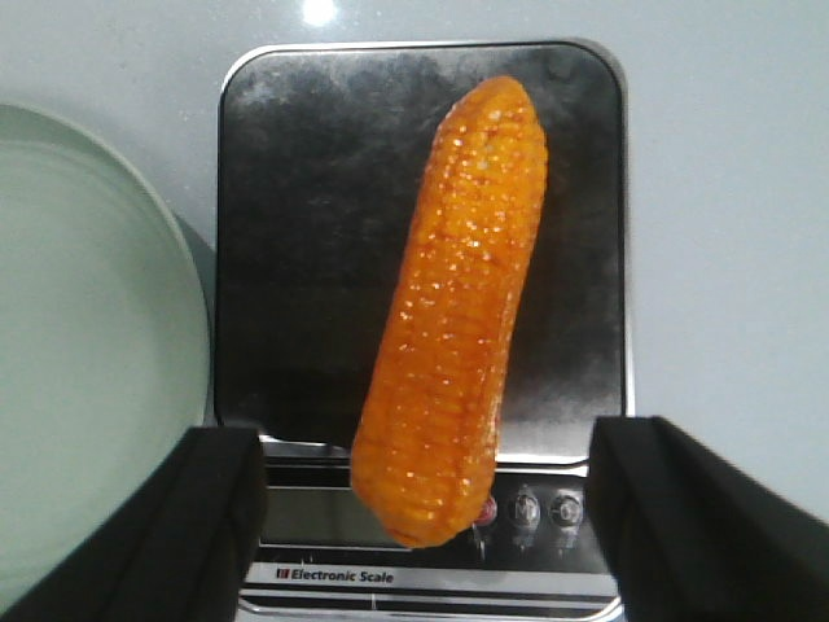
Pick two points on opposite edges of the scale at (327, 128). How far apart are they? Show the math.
True size: about 13.4 cm
Edges: (216, 331), (624, 331)
Apparent size = 624 - 216 = 408 px
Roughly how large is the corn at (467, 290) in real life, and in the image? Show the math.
True size: about 13.1 cm
Edges: (401, 543), (521, 86)
Apparent size = sqrt((521 - 401)^2 + (543 - 86)^2) = 472 px
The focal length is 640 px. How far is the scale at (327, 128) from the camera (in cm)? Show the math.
Depth = focal length * true size / apparent size = 640 * 13.4 / 408 = 21.0 cm
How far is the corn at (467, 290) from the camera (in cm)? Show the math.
Depth = focal length * true size / apparent size = 640 * 13.1 / 472 = 17.8 cm
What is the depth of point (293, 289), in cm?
21.4
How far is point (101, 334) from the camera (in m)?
0.252
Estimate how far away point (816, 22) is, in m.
0.243
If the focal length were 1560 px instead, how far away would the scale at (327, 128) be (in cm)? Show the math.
Depth = focal length * true size / apparent size = 1560 * 13.4 / 408 = 51.2 cm
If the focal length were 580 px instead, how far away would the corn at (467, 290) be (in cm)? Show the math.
Depth = focal length * true size / apparent size = 580 * 13.1 / 472 = 16.1 cm
